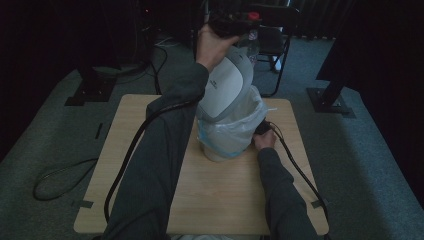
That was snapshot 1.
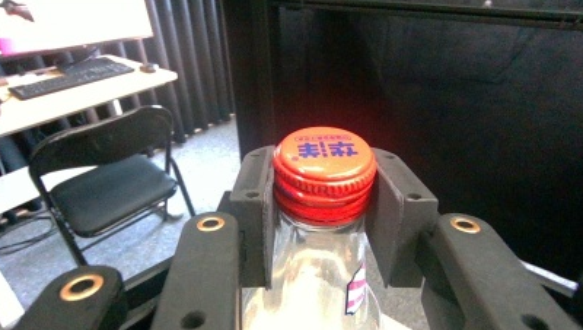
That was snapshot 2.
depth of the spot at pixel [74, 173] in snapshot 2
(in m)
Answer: The depth of the spot at pixel [74, 173] in snapshot 2 is 1.40 metres.
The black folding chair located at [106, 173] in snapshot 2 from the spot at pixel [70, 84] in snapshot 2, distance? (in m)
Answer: Between the black folding chair located at [106, 173] in snapshot 2 and the spot at pixel [70, 84] in snapshot 2, the distance is 0.37 metres.
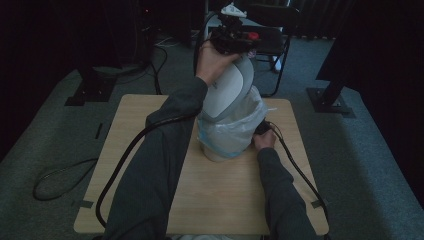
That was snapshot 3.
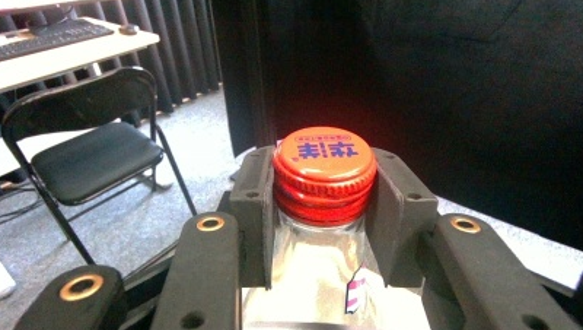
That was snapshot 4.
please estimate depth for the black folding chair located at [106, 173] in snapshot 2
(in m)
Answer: The depth of the black folding chair located at [106, 173] in snapshot 2 is 1.26 metres.
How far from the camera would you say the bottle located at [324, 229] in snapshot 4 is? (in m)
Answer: Along the camera's viewing axis, the bottle located at [324, 229] in snapshot 4 is 0.09 metres out.
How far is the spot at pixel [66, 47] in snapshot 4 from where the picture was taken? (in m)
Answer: The range from the camera to the spot at pixel [66, 47] in snapshot 4 is 1.17 metres.
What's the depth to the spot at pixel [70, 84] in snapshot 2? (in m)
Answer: The spot at pixel [70, 84] in snapshot 2 appears at a camera distance of 1.22 metres.
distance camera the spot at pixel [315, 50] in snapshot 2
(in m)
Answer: The spot at pixel [315, 50] in snapshot 2 is at a depth of 1.29 metres.
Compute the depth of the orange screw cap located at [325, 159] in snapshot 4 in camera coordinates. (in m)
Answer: The orange screw cap located at [325, 159] in snapshot 4 sits 0.09 metres from the camera.
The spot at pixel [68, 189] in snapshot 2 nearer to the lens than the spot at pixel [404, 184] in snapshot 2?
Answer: No
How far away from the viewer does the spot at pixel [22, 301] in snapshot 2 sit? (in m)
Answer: The spot at pixel [22, 301] in snapshot 2 lies at roughly 1.29 metres from the camera.
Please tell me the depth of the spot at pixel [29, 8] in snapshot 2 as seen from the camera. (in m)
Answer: Looking through the camera, the spot at pixel [29, 8] in snapshot 2 is about 1.17 metres away.
